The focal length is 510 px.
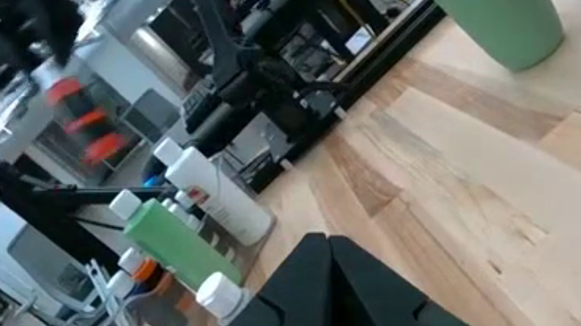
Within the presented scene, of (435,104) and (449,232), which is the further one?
(435,104)

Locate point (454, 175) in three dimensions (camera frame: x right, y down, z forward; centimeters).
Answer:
(13.6, 1.1, 43.0)

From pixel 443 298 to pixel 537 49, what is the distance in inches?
9.64

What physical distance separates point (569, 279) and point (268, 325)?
266 mm

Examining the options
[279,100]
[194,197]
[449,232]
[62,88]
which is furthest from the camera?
[279,100]

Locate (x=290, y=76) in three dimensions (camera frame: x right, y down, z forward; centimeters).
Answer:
(0.0, -12.6, 75.2)

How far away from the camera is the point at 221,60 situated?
0.716m

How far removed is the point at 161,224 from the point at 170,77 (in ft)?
14.909

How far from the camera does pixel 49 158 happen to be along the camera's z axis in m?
4.767

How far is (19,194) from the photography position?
74.3cm

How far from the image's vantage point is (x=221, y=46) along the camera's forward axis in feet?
2.349

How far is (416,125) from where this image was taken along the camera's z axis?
0.545 meters

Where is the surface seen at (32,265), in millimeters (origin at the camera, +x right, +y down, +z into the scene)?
(-1522, 603, 2984)

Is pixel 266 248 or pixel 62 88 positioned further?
pixel 266 248

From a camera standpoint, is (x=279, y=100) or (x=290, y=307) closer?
(x=290, y=307)

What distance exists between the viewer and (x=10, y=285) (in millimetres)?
3506

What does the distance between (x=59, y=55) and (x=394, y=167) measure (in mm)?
339

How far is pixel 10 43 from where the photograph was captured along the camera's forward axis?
482 mm

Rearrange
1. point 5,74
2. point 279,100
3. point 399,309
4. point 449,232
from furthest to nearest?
point 279,100 > point 5,74 > point 449,232 > point 399,309

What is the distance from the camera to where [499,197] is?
368 mm

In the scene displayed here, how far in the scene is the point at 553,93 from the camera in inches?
16.16

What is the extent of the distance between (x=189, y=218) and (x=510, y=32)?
0.410 metres

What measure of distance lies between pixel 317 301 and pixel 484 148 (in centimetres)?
38.6
